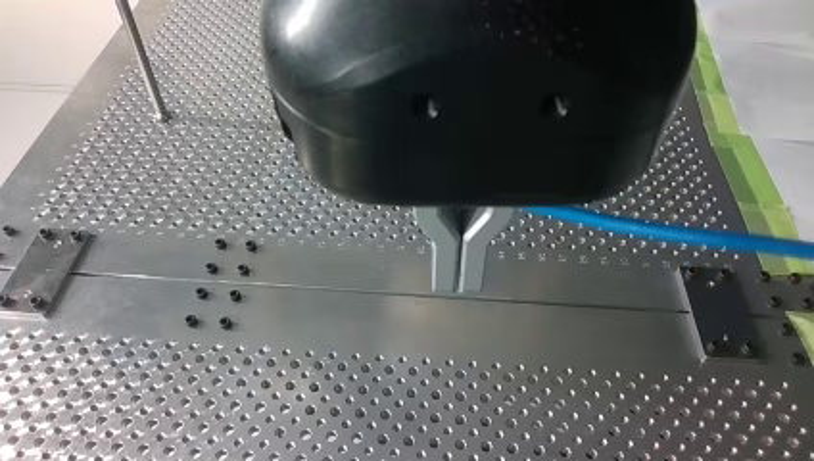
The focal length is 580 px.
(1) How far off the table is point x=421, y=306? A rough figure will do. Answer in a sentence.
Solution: It's 0.00 meters up.
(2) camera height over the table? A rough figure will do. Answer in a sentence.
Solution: The camera is at 0.44 meters.
